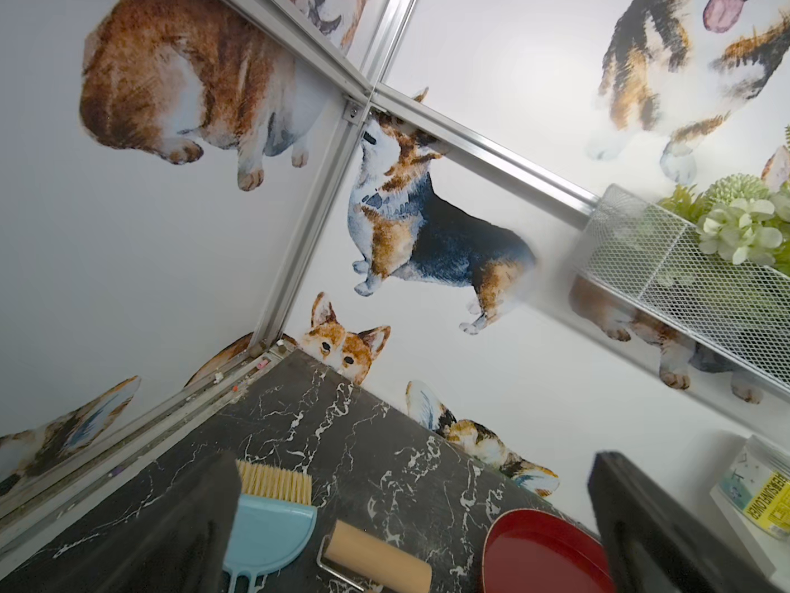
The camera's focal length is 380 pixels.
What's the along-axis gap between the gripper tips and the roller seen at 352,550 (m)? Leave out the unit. 0.137
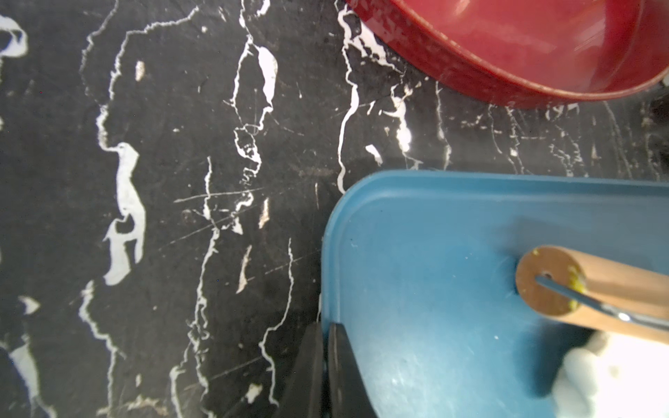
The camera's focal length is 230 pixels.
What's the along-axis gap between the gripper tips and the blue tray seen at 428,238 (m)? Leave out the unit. 0.028
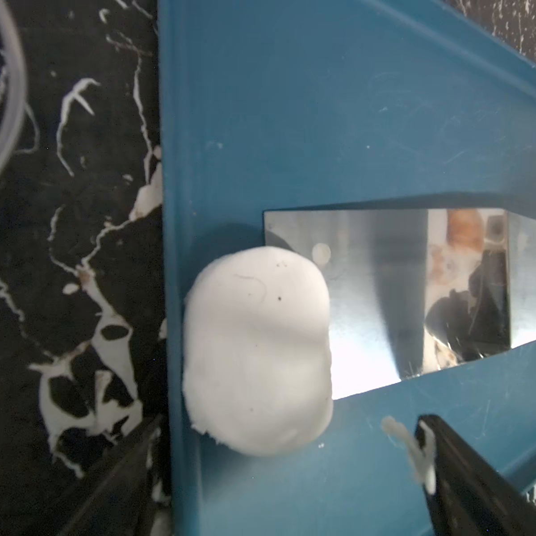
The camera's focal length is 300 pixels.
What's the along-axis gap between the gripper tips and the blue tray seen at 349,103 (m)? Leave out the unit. 0.084
